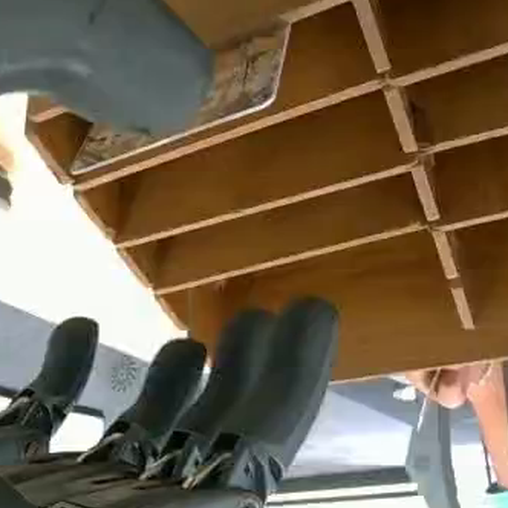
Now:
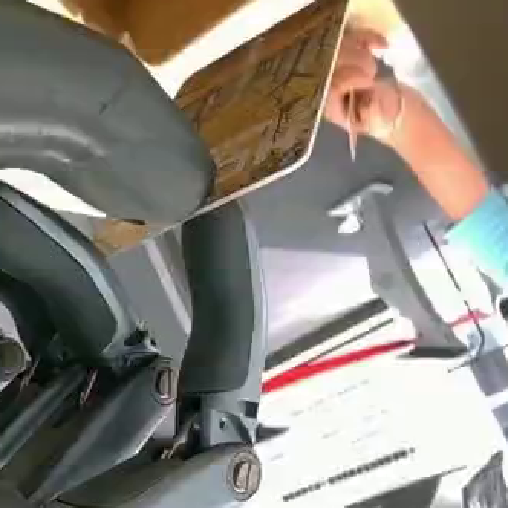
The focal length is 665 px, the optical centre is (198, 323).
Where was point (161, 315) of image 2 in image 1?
hidden
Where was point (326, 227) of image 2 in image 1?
[384, 388]
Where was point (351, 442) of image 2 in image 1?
out of view
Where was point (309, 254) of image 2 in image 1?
[358, 404]
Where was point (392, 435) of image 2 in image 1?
out of view
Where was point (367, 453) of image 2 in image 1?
out of view
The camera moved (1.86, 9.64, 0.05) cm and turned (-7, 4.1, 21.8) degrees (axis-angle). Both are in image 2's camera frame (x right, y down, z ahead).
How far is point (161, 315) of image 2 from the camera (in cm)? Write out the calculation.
In image 1: hidden, so can't triangulate
Estimated depth ≈ 164.3 cm
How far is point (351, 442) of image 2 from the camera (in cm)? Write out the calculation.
In image 1: out of view, so can't triangulate
Estimated depth ≈ 775.4 cm
